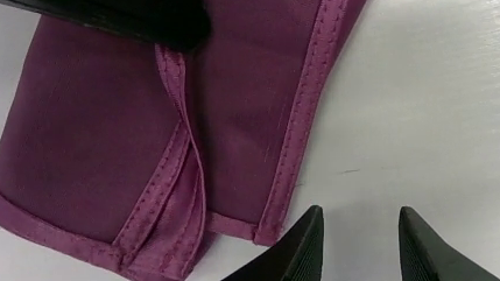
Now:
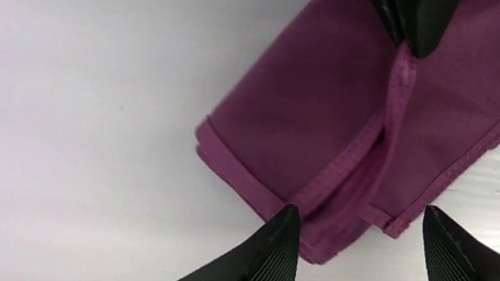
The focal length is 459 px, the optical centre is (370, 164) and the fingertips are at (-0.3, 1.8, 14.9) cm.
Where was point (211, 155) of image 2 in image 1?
[3, 218]
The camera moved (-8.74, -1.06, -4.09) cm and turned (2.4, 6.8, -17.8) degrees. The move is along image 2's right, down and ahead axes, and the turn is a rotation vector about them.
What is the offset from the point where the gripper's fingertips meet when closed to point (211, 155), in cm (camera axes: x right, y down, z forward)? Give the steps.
In image 1: (3, 218)
Lens distortion: small
Corrected for the turn = (3, 218) rotated by (-2.4, -6.8, 17.8) degrees = (-98, 107)
Shift in x = -98 - 211 = -309 px
Pixels from centre = -98 - 370 = -468 px
Depth = (focal length * move right - pixels from centre * move ahead) / shift = (459 * (-8.74) - (-468) * (-4.09)) / (-309) = (-4011.66 - 1914.12) / (-309) = -5925.78 / (-309) = 19.2 cm
Right of the camera = (x - centre x) * depth / focal length = (211 - 370) * 19.2 / 459 = -6.7 cm
Down from the camera = (y - centre y) * depth / focal length = (155 - 164) * 19.2 / 459 = -0.4 cm
From the fingertips = (right, down, depth) - fingertips = (-6.7, -0.4, 19.2) - (-0.3, 1.8, 14.9) = (-6.4, -2.2, 4.3) cm
Between the fingers? no
